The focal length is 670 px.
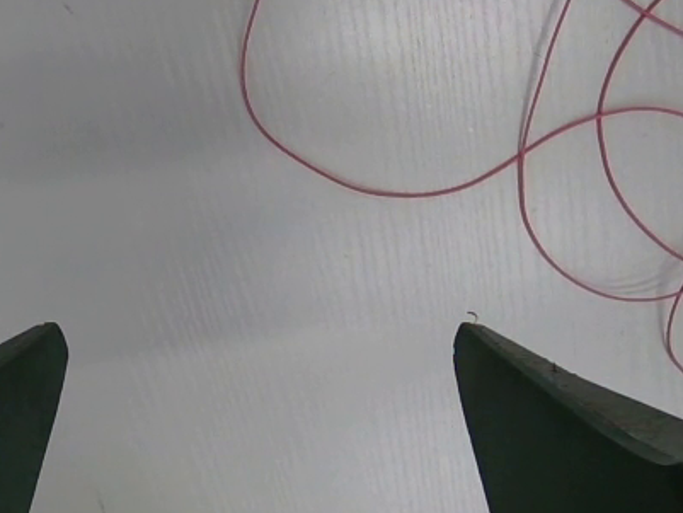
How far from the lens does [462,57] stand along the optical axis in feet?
0.786

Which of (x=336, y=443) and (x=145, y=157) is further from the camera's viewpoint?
(x=336, y=443)

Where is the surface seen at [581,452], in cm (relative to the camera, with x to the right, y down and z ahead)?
(3.2, 2.7, 9.5)

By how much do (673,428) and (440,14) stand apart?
176 millimetres

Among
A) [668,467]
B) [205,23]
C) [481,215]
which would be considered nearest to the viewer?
[668,467]

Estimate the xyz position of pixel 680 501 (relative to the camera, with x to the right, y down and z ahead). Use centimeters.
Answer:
(3.5, 2.5, 7.3)

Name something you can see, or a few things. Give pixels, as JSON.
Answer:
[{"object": "single red cable", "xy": [637, 149]}]

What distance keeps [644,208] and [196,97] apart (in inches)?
6.78

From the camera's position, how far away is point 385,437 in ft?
0.956

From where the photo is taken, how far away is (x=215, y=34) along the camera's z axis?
228 mm

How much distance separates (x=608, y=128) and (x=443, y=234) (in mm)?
69

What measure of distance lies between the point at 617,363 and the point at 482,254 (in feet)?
0.254

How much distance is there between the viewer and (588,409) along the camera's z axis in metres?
0.098

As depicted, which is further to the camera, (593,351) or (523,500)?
(593,351)

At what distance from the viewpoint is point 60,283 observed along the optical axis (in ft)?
0.825

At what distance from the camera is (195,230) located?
250mm

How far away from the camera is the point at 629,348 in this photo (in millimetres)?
287

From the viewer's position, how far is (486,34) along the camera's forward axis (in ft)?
0.780
